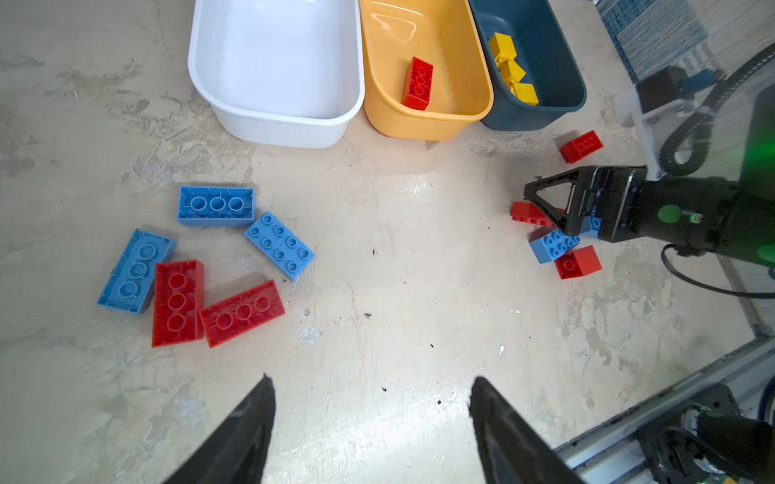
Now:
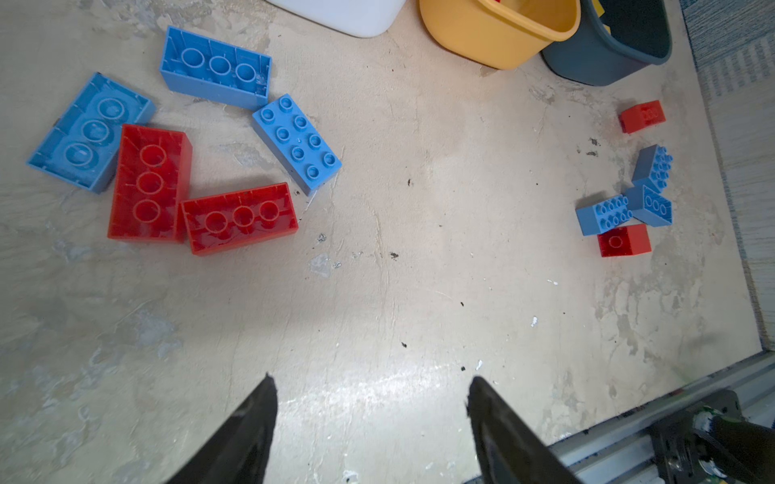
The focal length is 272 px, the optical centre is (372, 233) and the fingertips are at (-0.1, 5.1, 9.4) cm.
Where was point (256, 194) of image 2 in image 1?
[252, 293]
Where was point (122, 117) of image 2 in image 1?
[154, 256]
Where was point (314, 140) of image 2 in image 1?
[290, 241]
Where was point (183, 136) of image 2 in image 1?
[196, 261]
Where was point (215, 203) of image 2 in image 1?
[223, 306]
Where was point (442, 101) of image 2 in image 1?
[394, 179]
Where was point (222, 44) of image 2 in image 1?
[218, 188]
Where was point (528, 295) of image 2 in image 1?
[492, 327]
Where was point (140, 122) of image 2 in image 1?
[166, 256]
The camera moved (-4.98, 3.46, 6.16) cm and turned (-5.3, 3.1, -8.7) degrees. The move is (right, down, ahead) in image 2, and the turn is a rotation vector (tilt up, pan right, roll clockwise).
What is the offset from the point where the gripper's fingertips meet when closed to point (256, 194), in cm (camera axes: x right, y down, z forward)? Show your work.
In image 1: (252, 293)
Lens distortion: small, but non-square pixels can throw off triangulation
Depth by eye ≈ 18.5 cm
Right of the camera ≈ -7.9 cm
Down from the camera ≈ -2.5 cm
From the fingertips = (right, down, depth) − fingertips = (-7.9, -2.5, 18.5) − (-0.1, 5.1, 9.4) = (-7.8, -7.6, 9.1) cm
Between the fingers? no
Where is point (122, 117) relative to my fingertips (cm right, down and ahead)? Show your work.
In image 1: (154, 256)
Lens distortion: small, but non-square pixels can throw off triangulation
Depth by eye ≈ 17.1 cm
Right of the camera ≈ -15.8 cm
Down from the camera ≈ -6.8 cm
From the fingertips = (right, down, depth) − fingertips = (-15.8, -6.8, 17.1) − (-0.1, 5.1, 9.4) = (-15.7, -11.9, 7.7) cm
Between the fingers? no
